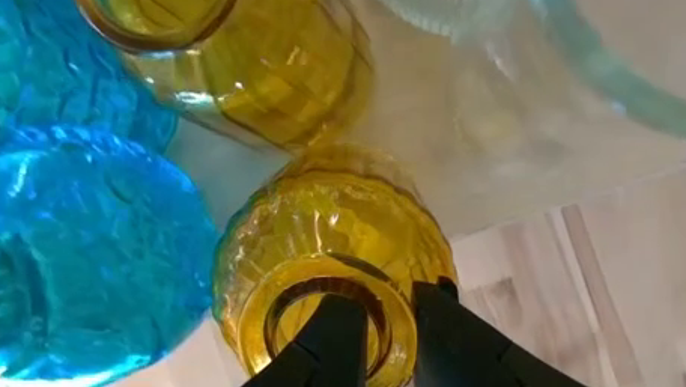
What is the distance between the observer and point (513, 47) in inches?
7.42

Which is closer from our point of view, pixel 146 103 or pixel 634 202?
pixel 146 103

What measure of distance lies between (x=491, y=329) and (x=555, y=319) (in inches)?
11.13

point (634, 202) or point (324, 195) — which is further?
point (634, 202)

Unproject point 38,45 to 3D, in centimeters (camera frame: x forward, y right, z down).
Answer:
(13.6, -8.4, -4.0)

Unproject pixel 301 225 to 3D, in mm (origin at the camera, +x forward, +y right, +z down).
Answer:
(103, -9, 7)

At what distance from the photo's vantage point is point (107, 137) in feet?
0.45

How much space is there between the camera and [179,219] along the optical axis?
14.9 cm

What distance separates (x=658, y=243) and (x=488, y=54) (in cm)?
21.6

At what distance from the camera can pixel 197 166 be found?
8.08 inches

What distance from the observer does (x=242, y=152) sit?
0.663ft

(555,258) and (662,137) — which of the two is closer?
(662,137)

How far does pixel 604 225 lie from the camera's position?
321 mm

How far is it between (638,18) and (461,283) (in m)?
0.20

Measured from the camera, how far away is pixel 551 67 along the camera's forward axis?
0.612ft

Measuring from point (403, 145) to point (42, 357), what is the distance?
0.448 feet

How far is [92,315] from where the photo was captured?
0.11 m

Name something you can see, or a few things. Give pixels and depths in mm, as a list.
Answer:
- blue vases (29, 231): 107 mm
